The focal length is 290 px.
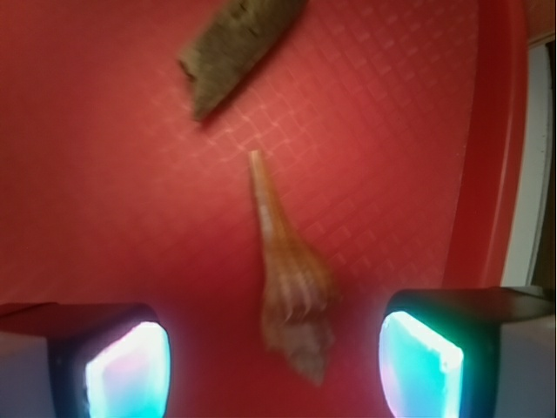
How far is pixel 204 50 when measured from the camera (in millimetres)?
93

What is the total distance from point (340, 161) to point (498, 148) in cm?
6.6

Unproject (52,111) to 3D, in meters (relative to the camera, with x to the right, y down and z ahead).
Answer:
(-0.080, -0.039, 0.102)

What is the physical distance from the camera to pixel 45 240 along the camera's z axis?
0.344 feet

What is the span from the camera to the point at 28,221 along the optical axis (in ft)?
0.340

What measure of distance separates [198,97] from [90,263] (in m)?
0.074

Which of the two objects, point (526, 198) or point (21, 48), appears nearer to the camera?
point (21, 48)

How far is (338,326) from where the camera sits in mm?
121

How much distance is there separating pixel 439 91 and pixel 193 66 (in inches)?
4.10

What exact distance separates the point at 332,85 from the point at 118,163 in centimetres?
8.9

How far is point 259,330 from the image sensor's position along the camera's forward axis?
11.7cm

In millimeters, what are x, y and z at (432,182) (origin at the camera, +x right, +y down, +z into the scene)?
(73, -13, 122)

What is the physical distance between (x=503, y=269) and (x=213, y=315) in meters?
0.121

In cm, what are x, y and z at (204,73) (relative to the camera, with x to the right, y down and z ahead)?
(-2.0, -4.7, 9.5)

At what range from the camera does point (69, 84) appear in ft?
0.336

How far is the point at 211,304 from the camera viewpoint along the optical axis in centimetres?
11.4

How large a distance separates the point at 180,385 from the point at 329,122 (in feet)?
0.405

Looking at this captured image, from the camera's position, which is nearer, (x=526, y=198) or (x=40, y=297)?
(x=40, y=297)

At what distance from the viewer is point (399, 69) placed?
11.8cm

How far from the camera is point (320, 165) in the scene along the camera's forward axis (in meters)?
0.116
